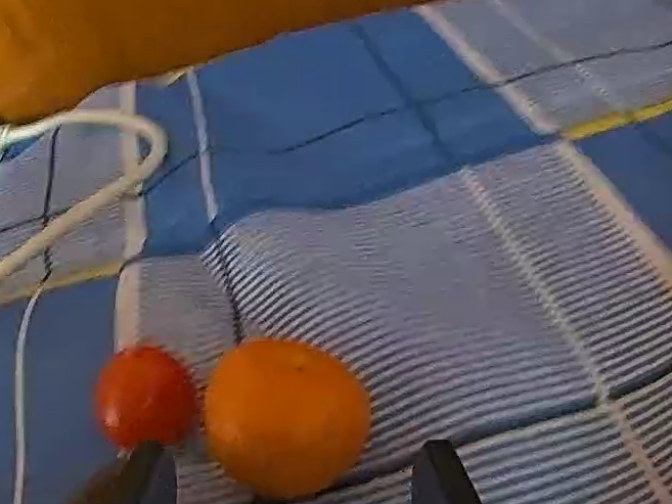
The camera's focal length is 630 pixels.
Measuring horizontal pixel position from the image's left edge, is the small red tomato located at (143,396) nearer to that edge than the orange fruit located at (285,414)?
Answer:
Yes.
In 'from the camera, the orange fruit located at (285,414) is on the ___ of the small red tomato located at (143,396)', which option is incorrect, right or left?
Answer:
Left.
